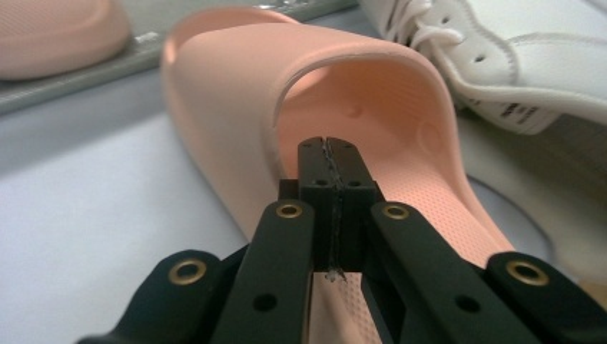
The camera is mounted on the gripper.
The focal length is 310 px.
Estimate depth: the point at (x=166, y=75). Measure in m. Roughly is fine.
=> 0.16 m
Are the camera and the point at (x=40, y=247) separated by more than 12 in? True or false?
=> False
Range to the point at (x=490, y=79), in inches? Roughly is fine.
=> 5 in
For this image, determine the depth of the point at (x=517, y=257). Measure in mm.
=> 62 mm
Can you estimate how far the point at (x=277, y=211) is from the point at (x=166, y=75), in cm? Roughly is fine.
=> 12 cm
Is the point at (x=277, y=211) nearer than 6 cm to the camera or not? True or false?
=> False
